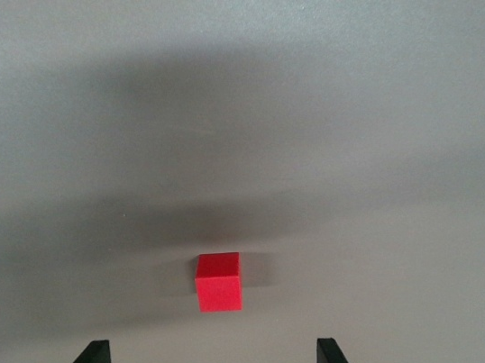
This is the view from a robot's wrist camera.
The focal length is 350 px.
[request] Hey, is the red cube near x=218, y=276 within 10 inches of your fingertips right now? Format: JSON
[reply] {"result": true}
